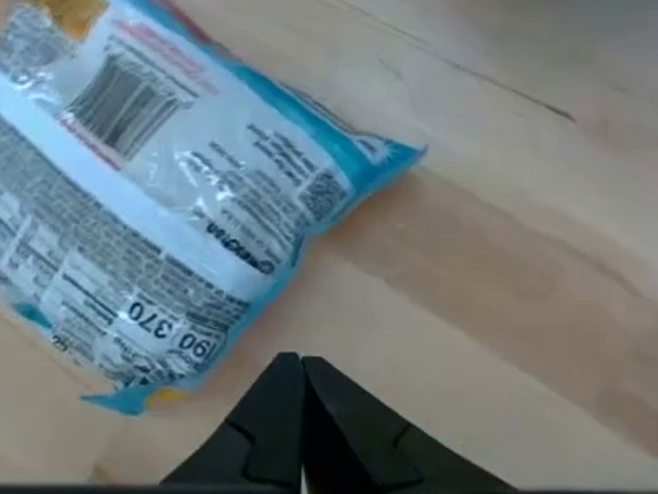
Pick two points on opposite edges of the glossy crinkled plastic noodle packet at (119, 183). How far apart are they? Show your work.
Physical size: about 9.3 cm
Edge pixels: (9, 304), (234, 58)
Size in pixels = sqrt((234 - 9)^2 + (304 - 58)^2) = 333 px
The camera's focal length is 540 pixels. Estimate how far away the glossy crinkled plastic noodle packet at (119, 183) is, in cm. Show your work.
Distance = focal length * physical size / size in pixels = 540 * 9.3 / 333 = 15.1 cm
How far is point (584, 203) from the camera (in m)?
0.15
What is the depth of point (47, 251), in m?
0.15
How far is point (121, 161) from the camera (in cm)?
14.1
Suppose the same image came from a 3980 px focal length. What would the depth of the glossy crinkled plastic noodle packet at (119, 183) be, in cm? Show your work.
Distance = focal length * physical size / size in pixels = 3980 * 9.3 / 333 = 111.2 cm
